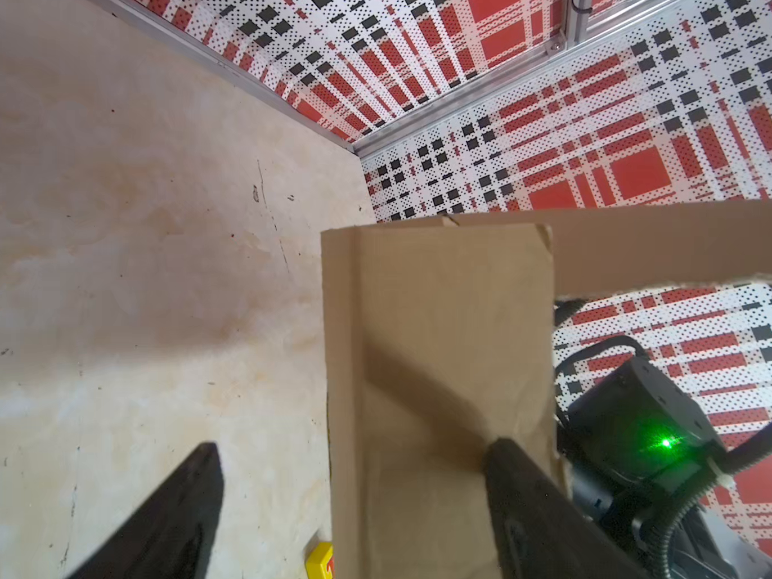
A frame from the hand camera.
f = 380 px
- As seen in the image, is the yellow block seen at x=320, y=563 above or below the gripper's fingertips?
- Below.
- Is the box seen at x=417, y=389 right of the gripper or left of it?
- Right.
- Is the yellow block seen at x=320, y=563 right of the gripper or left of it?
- Left.
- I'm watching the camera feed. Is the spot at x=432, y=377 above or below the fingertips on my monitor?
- Above.
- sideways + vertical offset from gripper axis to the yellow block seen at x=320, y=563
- 0.032 m to the left; 0.328 m down.
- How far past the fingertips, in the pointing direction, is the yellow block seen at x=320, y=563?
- 0.136 m.
